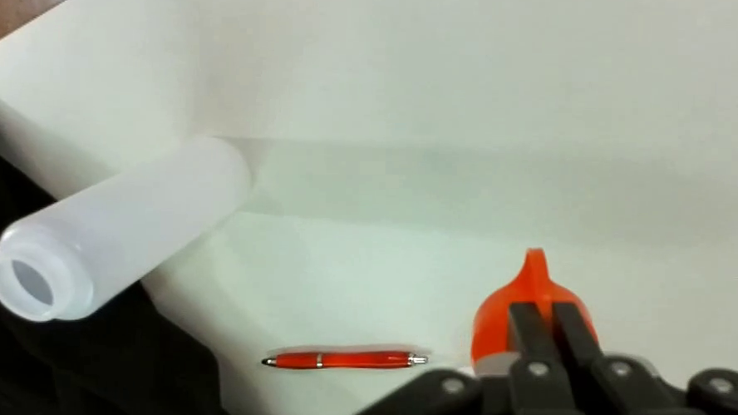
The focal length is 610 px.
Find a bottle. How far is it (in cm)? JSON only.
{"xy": [76, 250], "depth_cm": 28.7}
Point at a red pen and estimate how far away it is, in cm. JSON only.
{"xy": [305, 360], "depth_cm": 47.3}
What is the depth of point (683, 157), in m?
0.343
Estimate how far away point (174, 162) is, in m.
0.375
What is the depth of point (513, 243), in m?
0.394
